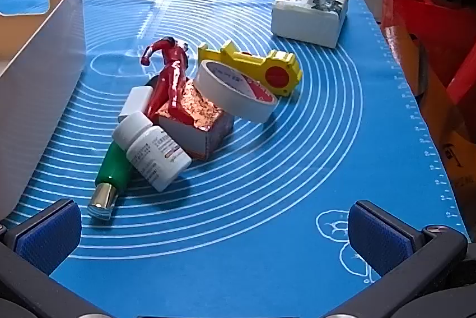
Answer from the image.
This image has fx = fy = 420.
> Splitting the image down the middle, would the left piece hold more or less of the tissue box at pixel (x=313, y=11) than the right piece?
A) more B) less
B)
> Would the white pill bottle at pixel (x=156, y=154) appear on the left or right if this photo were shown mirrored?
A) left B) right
B)
